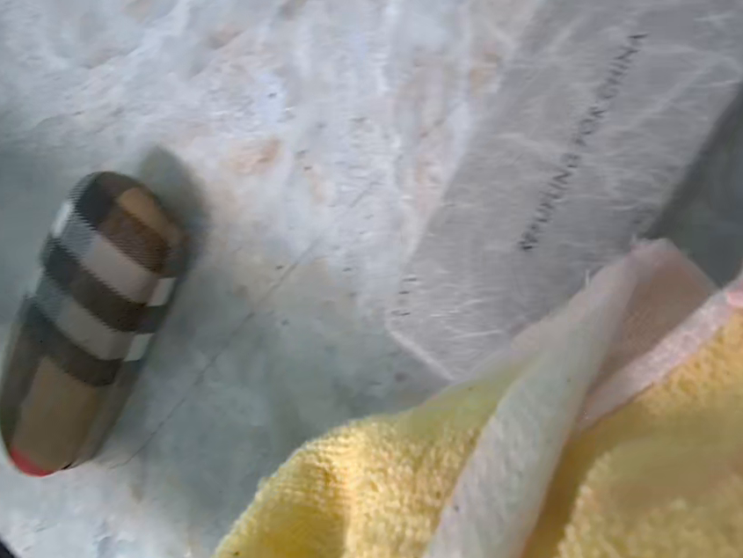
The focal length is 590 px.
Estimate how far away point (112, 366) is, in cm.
29.8
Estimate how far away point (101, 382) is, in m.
0.30
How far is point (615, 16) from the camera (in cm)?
18.0
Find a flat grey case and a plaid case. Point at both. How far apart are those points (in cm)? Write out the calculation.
Flat grey case: pixel (615, 109), depth ≈ 18.1 cm
Plaid case: pixel (92, 320), depth ≈ 28.6 cm
Offset in the image plane ≈ 22.3 cm
Depth offset = 28.6 - 18.1 = 10.5 cm
Total distance = √(offset in the image plane² + depth offset²) = √(22.3² + 10.5²) = 24.6 cm
